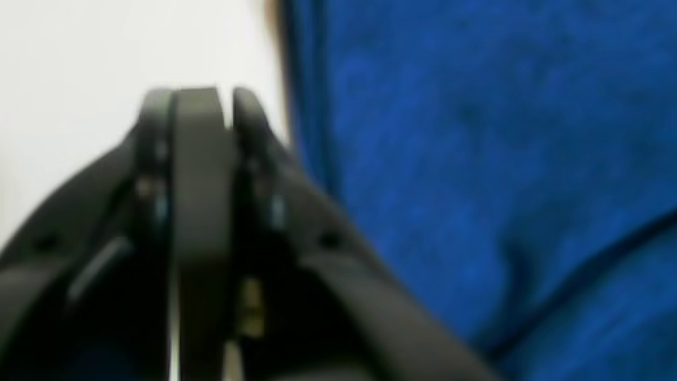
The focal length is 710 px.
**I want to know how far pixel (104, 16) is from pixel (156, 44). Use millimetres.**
15

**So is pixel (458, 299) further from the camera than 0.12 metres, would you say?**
Yes

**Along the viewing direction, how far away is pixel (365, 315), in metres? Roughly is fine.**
0.08

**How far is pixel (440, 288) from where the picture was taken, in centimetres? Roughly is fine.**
18

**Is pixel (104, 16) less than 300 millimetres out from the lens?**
Yes

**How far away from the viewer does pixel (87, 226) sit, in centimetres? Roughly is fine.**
8

